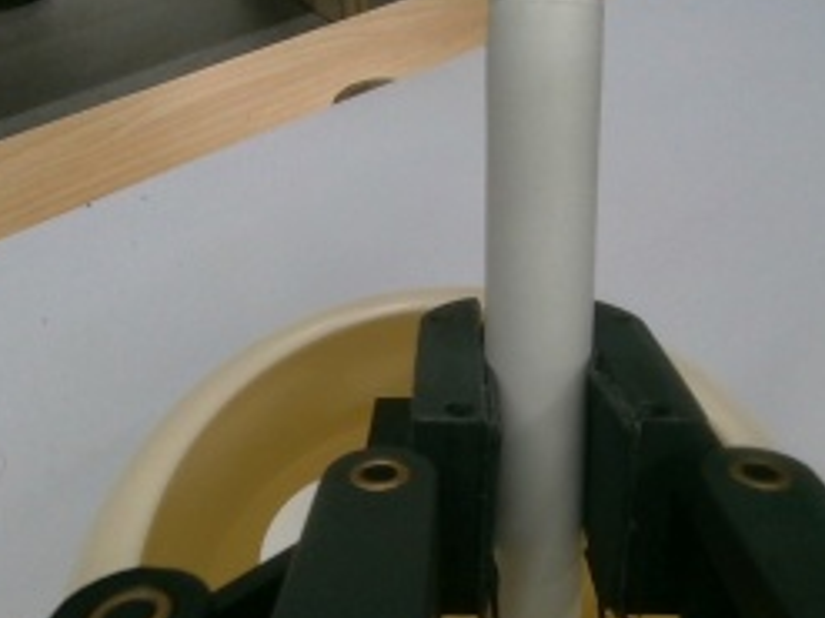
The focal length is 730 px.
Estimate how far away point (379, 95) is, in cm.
33.1
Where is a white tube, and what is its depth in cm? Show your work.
Pixel: (546, 172)
Edges: (487, 318), (593, 322)
Apparent span = sqrt((593 - 487)^2 + (322 - 318)^2) = 106 px
Real span ≈ 1.3 cm
Depth = focal length * real span / apparent span = 730 * 1.3 / 106 = 9.0 cm
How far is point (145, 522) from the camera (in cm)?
8.9
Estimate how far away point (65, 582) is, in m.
0.18
